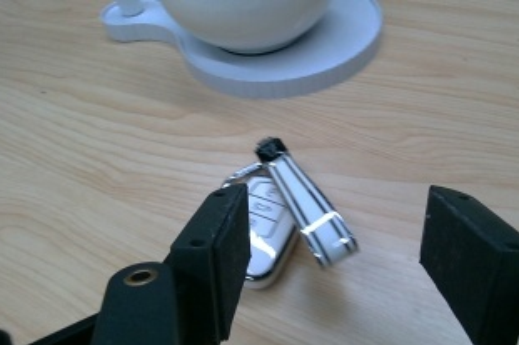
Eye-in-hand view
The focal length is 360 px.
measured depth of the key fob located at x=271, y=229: 17.7 centimeters
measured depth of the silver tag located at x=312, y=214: 15.1 centimeters
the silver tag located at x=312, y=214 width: 1.5 centimeters
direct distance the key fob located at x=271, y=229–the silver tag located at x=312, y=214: 3.4 centimeters
